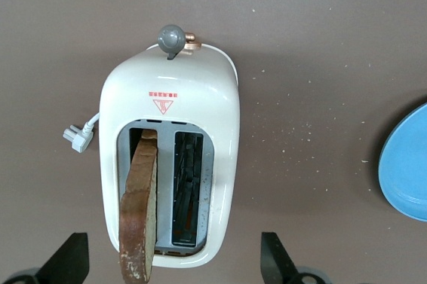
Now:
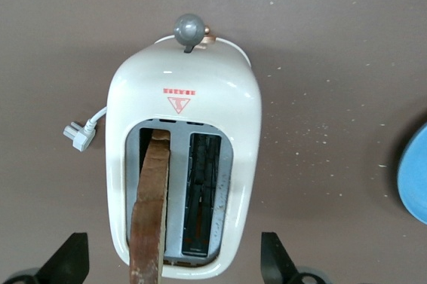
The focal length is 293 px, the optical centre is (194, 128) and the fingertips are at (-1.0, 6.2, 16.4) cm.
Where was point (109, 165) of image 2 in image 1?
[102, 163]
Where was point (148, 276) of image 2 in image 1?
[136, 259]
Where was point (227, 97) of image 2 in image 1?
[206, 99]
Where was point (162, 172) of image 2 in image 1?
[149, 166]
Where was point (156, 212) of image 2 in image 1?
[142, 201]
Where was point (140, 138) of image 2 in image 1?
[130, 138]
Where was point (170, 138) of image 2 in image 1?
[157, 136]
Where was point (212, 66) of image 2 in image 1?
[192, 71]
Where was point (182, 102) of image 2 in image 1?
[166, 103]
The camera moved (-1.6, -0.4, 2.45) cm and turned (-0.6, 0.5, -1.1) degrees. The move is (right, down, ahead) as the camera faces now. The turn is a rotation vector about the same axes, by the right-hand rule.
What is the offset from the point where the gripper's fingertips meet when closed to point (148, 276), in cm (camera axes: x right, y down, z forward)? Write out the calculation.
Match in image 1: (136, 259)
Lens distortion: small
Without the rotation = (136, 259) rotated by (0.6, -0.5, 1.1) degrees = (131, 254)
Disparity in y = 254 − 276 = -22 px
Pixels from centre = 254 − 128 = 126 px
Depth = (focal length × move down − pixels from centre × move ahead) / disparity = (293 × (-0.4) − 126 × 2.45) / (-22) = (-117.2 − 308.7) / (-22) = -425.9 / (-22) = 19.4 cm
Right of the camera = (x − centre x) × depth / focal length = (148 − 194) × 19.4 / 293 = -3.0 cm
Down from the camera = (y − centre y) × depth / focal length = (276 − 128) × 19.4 / 293 = 9.8 cm
Offset = (right, down, depth) − fingertips = (-3.0, 9.8, 19.4) − (-1.0, 6.2, 16.4) = (-2.0, 3.6, 3.0) cm
Would the fingertips close on that exact spot? no
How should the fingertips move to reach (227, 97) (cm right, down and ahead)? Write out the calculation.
Match in image 1: (206, 99)
Lens distortion: small
Without the rotation = (206, 99) rotated by (0.6, -0.5, 1.1) degrees = (204, 96)
Disparity in x = 204 − 227 = -23 px
Pixels from centre = 204 − 194 = 10 px
Depth = (focal length × move right − pixels from centre × move ahead) / disparity = (293 × (-1.6) − 10 × 2.45) / (-23) = (-468.8 − 24.5) / (-23) = -493.3 / (-23) = 21.4 cm
Right of the camera = (x − centre x) × depth / focal length = (227 − 194) × 21.4 / 293 = 2.4 cm
Down from the camera = (y − centre y) × depth / focal length = (97 − 128) × 21.4 / 293 = -2.3 cm
Offset = (right, down, depth) − fingertips = (2.4, -2.3, 21.4) − (-1.0, 6.2, 16.4) = (3.4, -8.5, 5.0) cm
Would the fingertips close on that exact spot? no
